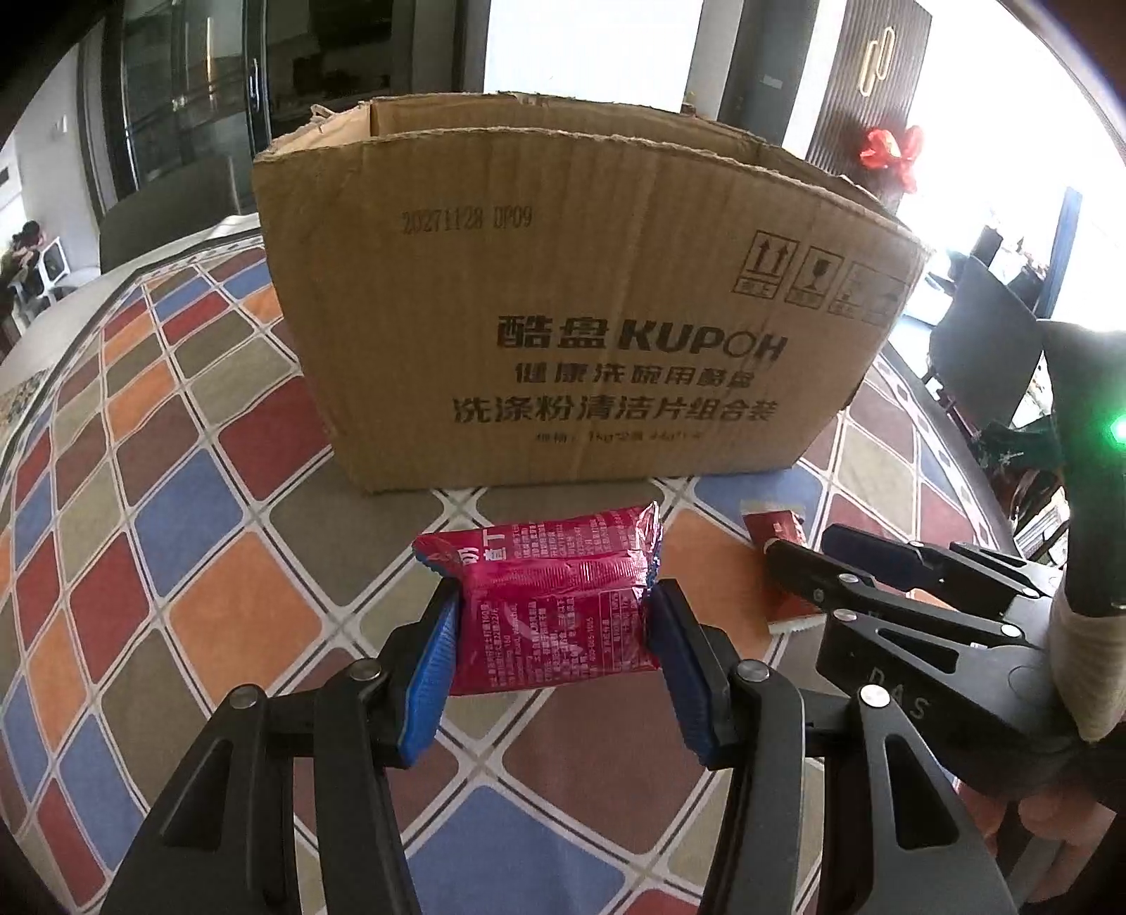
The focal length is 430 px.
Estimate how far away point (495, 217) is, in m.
0.094
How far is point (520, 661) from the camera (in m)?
0.105
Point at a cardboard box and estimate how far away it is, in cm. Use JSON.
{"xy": [518, 287], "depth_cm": 11.2}
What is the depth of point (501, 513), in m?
0.192
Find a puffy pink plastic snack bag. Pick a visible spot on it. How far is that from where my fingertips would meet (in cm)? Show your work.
Where the fingertips would meet: at (557, 591), depth ≈ 13.1 cm
Puffy pink plastic snack bag: at (553, 608), depth ≈ 10.8 cm
Ahead = object depth − fingertip depth = 10.8 − 13.1 = -2.3 cm
Right of the fingertips ≈ -0.1 cm
Down from the fingertips ≈ -0.1 cm
Distance = √(ahead² + right² + down²) = √((-2.3)² + (-0.1)² + (-0.1)²) = 2.3 cm
